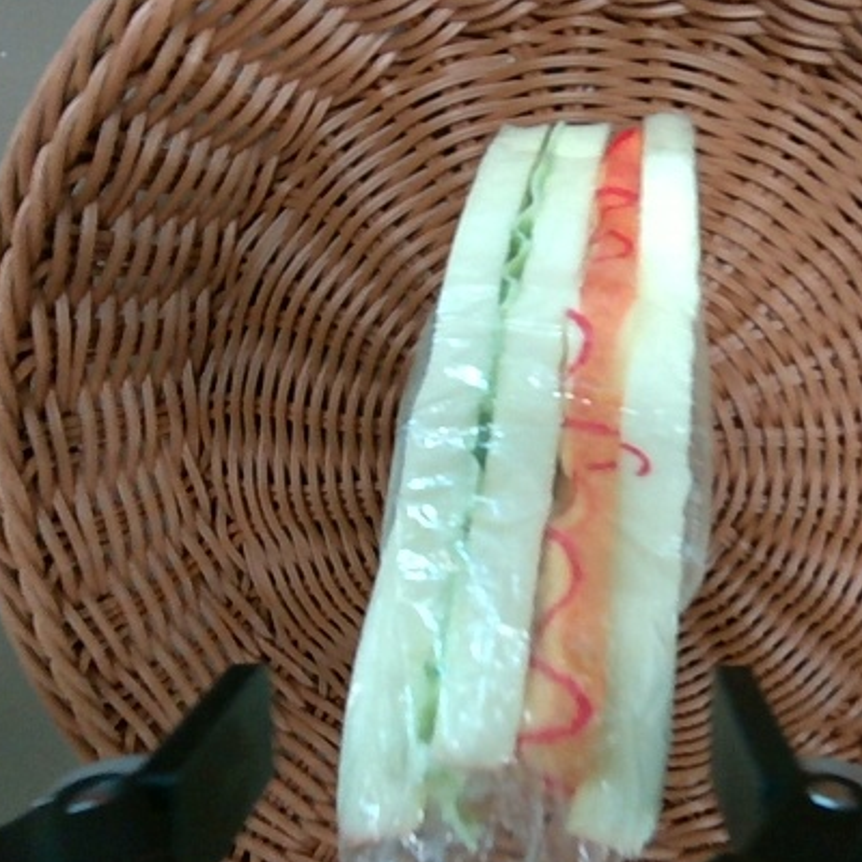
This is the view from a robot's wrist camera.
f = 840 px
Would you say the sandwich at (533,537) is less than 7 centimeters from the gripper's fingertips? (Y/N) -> Y
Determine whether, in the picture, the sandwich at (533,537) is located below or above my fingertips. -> above
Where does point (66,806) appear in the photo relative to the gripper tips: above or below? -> below
